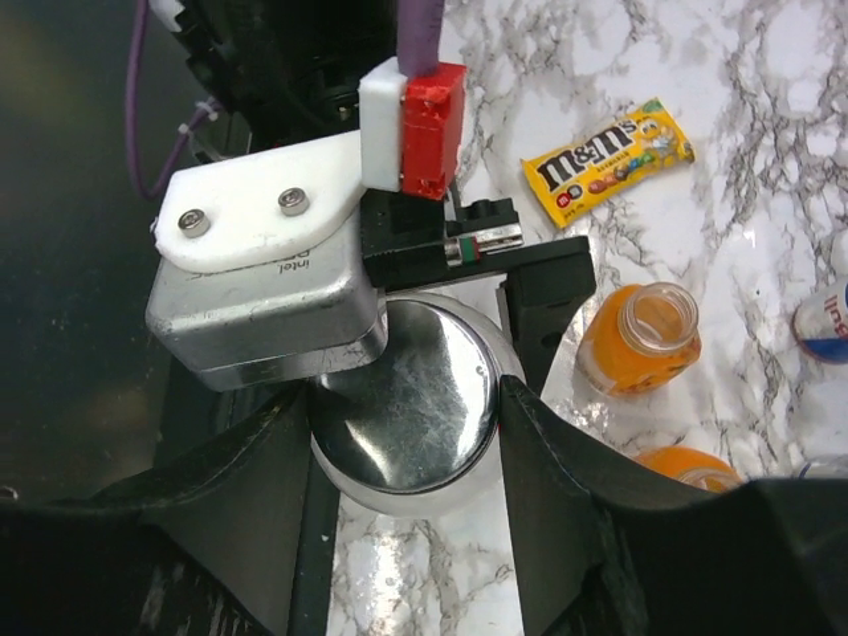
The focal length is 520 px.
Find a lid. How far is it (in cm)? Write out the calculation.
Position in the image: (402, 423)
Edges: (344, 473), (476, 334)
Apparent span = sqrt((476 - 344)^2 + (473 - 334)^2) = 192 px
True span: about 5.0 cm
Depth = focal length * true span / apparent span = 520 * 5.0 / 192 = 13.5 cm
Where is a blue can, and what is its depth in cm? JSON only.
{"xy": [819, 323], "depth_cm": 33.2}
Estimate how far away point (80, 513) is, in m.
0.050
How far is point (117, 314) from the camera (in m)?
0.468
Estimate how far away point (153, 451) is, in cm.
42.6
